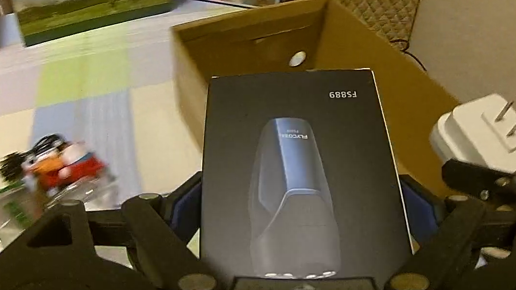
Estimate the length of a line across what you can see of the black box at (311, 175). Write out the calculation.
Actual span: about 7.0 cm
Opposite edges: (203, 171), (398, 179)
Span in pixels = sqrt((398 - 203)^2 + (179 - 171)^2) = 195 px
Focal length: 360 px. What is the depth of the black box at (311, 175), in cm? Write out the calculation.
Depth = focal length * actual span / span in pixels = 360 * 7.0 / 195 = 12.9 cm
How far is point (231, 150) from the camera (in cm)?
13.0
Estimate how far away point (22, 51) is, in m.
0.455
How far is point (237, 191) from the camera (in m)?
0.121
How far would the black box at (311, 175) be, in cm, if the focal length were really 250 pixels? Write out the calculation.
Depth = focal length * actual span / span in pixels = 250 * 7.0 / 195 = 9.0 cm
